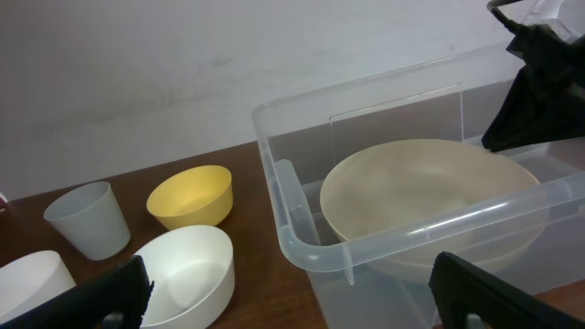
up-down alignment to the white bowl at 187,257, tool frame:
172 mm down
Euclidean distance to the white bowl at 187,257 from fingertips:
281 mm
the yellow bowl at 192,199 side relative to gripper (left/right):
left
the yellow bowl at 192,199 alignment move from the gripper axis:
153 mm to the left; 171 mm down
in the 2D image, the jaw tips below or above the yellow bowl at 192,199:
below
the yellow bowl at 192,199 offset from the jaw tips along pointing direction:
307 mm
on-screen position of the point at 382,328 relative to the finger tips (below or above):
below
